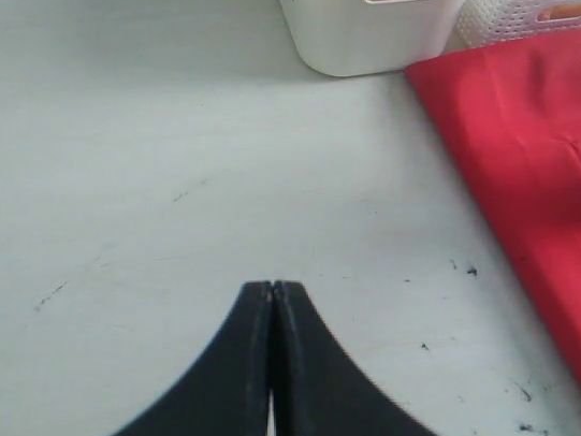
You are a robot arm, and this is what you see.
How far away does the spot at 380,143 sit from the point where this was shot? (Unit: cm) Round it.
48 cm
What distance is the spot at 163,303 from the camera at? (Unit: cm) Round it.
38 cm
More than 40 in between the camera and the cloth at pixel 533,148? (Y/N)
N
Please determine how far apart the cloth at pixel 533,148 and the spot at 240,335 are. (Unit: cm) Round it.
43 cm
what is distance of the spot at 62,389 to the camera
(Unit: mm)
350 mm
